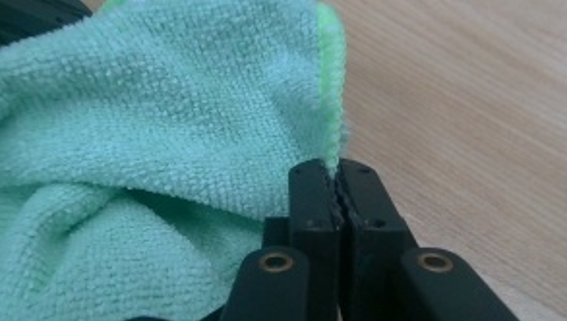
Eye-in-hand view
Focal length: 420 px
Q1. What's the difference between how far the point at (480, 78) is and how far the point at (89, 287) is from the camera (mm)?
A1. Roughly 63mm.

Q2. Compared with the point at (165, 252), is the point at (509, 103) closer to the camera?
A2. No

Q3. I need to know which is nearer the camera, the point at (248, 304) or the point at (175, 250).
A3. The point at (248, 304) is closer.

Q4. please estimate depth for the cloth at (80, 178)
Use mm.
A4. About 101mm from the camera.

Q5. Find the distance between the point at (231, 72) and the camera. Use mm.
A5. Depth: 113mm.

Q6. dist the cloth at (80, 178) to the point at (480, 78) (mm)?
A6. Somewhere around 136mm.

